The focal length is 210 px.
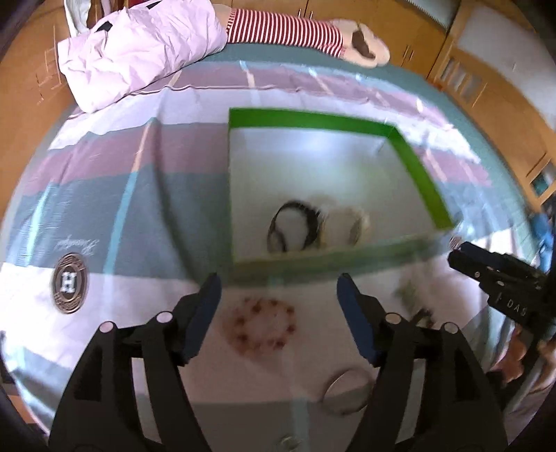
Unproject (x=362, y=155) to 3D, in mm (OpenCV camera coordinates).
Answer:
(151, -118, 348)

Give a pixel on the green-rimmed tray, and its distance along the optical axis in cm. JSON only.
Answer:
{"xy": [312, 120], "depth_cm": 28.3}

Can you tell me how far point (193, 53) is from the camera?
1.449 feet

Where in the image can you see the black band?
(294,226)

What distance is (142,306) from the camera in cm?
18.1

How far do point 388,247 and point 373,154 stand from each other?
230 millimetres

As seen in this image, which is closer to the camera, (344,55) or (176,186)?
(176,186)

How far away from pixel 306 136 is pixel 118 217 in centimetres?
29.4

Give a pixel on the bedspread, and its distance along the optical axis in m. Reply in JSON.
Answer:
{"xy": [156, 216], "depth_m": 0.224}

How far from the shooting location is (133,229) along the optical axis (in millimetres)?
221

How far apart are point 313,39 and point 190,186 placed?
90.9 centimetres

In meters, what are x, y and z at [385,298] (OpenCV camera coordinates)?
(0.133, 0.094, 0.228)

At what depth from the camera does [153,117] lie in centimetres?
30.5

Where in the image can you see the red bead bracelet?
(262, 327)

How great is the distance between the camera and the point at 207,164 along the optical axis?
0.945 feet

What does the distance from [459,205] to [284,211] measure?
0.40 m

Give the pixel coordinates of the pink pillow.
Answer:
(138, 52)

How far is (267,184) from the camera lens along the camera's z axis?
283mm

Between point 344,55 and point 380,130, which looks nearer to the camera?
point 380,130

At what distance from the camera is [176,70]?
43.7 centimetres

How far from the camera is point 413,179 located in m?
0.28

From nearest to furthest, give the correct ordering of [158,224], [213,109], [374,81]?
[158,224] → [213,109] → [374,81]
